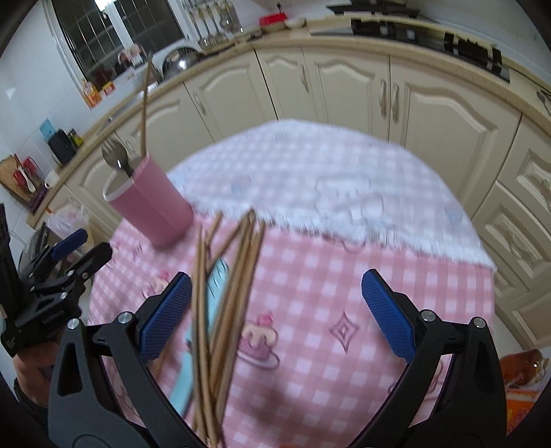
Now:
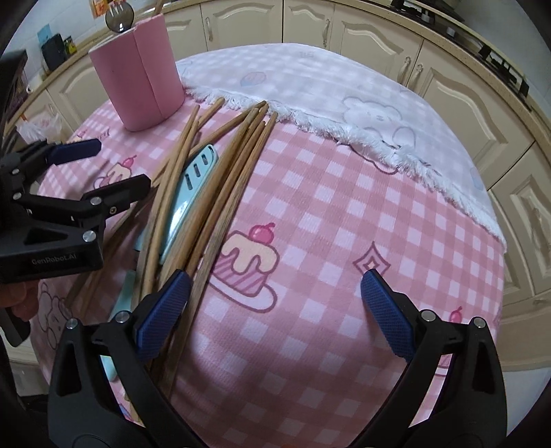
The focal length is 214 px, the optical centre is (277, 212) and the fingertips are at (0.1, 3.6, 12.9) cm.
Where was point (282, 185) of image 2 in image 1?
[274, 283]
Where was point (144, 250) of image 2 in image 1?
[195, 342]
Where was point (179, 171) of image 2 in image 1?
[203, 283]
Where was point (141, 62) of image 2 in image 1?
[148, 203]
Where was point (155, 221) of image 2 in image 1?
[197, 322]
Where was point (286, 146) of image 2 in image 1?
[273, 249]
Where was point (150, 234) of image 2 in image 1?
[196, 332]
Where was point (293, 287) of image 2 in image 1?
[289, 352]
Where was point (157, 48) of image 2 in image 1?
[157, 188]
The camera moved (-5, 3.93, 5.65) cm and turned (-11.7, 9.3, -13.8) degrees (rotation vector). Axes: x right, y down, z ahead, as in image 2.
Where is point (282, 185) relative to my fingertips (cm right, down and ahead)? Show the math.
Match in image 1: (274, 283)
Lens distortion: small
Corrected for the turn = (274, 283) rotated by (11.7, -9.3, 13.8) degrees = (229, 231)
Disparity in x = 229 - 282 = -53 px
Pixels from centre = 229 - 277 = -48 px
Depth = (focal length * move right - pixels from centre * move ahead) / disparity = (214 * (-5) - (-48) * 5.65) / (-53) = (-1070 - (-271.2)) / (-53) = -798.8 / (-53) = 15.1 cm
Right of the camera = (x - centre x) * depth / focal length = (282 - 277) * 15.1 / 214 = 0.4 cm
Down from the camera = (y - centre y) * depth / focal length = (185 - 212) * 15.1 / 214 = -1.9 cm
From the fingertips = (right, down, depth) - fingertips = (0.4, -1.9, 15.1) - (0.1, 3.6, 12.9) = (0.3, -5.5, 2.2) cm
Between the fingers? no
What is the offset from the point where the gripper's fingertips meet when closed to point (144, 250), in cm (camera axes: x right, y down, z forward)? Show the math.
Match in image 1: (195, 342)
Lens distortion: too large to triangulate
Depth by eye ≈ 11.2 cm
Right of the camera ≈ -8.2 cm
Down from the camera ≈ 2.4 cm
From the fingertips = (right, down, depth) - fingertips = (-8.2, 2.4, 11.2) - (0.1, 3.6, 12.9) = (-8.3, -1.2, -1.7) cm
Between the fingers? no
